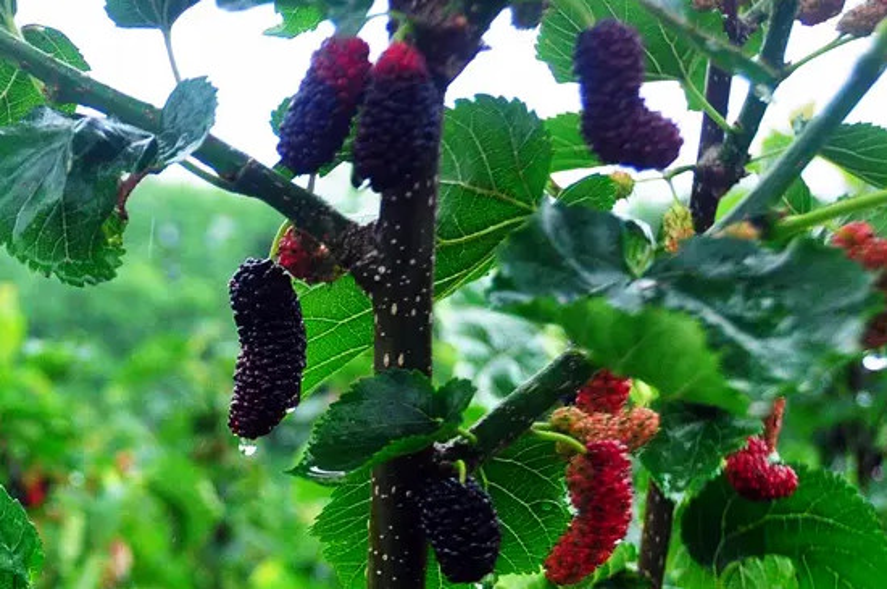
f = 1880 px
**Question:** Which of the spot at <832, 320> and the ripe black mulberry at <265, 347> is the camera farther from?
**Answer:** The ripe black mulberry at <265, 347>.

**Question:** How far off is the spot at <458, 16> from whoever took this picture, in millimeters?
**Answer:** 304 mm.

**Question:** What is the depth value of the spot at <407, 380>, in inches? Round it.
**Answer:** 12 in.

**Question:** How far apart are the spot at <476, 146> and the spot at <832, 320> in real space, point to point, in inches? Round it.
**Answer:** 5 in.

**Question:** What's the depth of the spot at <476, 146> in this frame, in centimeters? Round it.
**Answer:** 37 cm.

